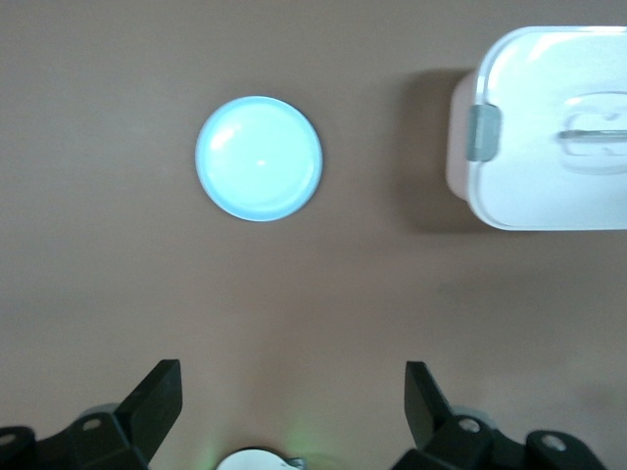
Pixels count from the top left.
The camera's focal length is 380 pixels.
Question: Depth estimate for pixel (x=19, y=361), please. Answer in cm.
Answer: 64.6 cm.

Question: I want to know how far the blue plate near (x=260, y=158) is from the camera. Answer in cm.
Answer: 58.0 cm.

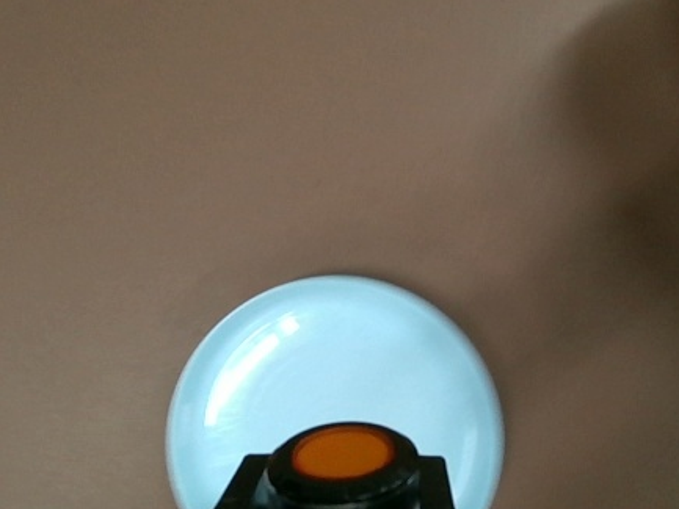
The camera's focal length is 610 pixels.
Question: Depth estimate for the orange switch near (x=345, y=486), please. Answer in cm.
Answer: 12.2 cm.

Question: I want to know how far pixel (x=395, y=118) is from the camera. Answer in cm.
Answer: 35.7 cm.

